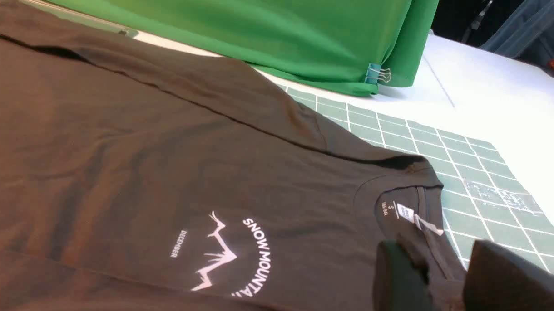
[request] Which is more close to camera, pixel (x=161, y=173) or pixel (x=461, y=53)?
[reply] Pixel (x=161, y=173).
[request] Which is more close to camera, pixel (x=164, y=156) or pixel (x=313, y=251)?
[reply] Pixel (x=313, y=251).
[request] Which is more close to camera, pixel (x=534, y=241) or pixel (x=249, y=65)?
[reply] Pixel (x=534, y=241).
